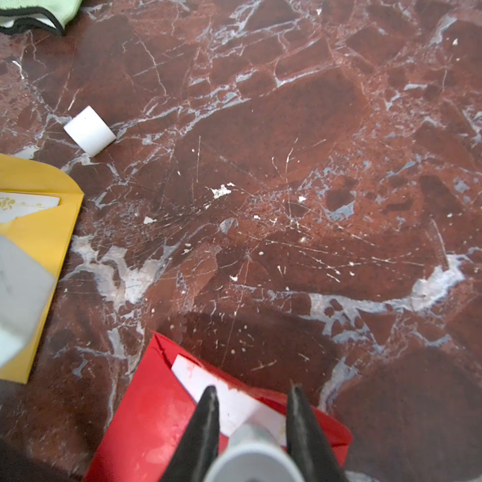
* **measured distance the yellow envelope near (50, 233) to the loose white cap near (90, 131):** 6.8 cm.
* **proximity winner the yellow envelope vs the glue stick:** The glue stick.
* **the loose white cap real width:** 2.2 cm.
